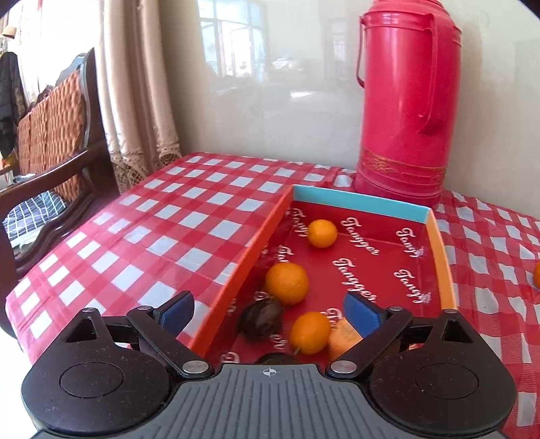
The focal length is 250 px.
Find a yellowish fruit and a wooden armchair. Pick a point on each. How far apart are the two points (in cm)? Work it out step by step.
Yellowish fruit: at (321, 230), depth ≈ 26.8 cm
Wooden armchair: at (62, 144), depth ≈ 62.6 cm
Difference across the image ≈ 84.7 cm
Depth difference = 62.6 - 26.8 = 35.8 cm
Distance = sqrt(difference across the image^2 + depth difference^2) = sqrt(84.7^2 + 35.8^2) = 92.0 cm
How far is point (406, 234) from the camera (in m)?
0.27
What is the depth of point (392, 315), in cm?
8.8
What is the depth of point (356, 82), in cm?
38.6
